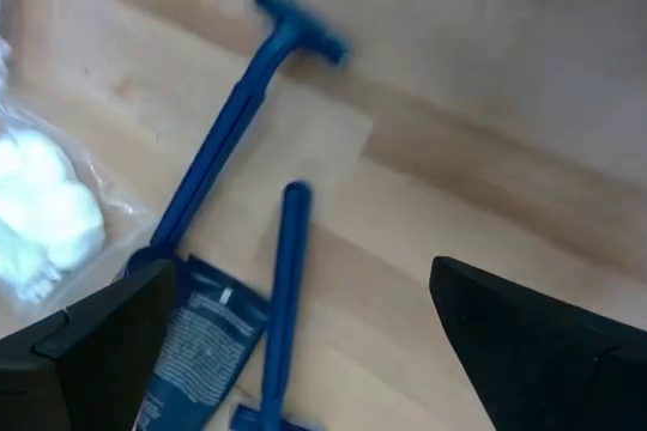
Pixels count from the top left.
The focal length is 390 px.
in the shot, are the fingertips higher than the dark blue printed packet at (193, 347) yes
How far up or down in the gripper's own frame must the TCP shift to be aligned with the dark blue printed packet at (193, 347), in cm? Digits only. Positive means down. +5.9
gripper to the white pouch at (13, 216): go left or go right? left
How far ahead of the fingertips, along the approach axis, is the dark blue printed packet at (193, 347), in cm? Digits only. 4.3
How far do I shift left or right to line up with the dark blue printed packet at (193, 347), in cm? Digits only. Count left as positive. +4.6
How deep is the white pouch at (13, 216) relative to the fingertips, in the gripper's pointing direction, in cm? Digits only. 7.2
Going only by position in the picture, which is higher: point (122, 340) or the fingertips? the fingertips
